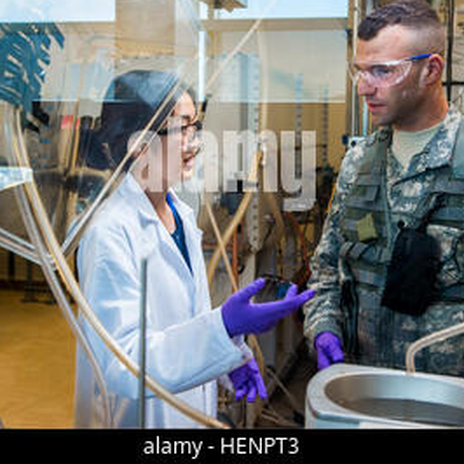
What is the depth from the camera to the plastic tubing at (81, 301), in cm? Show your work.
Edge pixels: (3, 106), (219, 428)
Physical size across the view ≈ 44.7 cm
Size in the image = √((219 - 3)² + (428 - 106)²) = 388 px
Focal length ≈ 610 px
Distance = focal length × physical size / size in the image = 610 × 44.7 / 388 = 70.3 cm
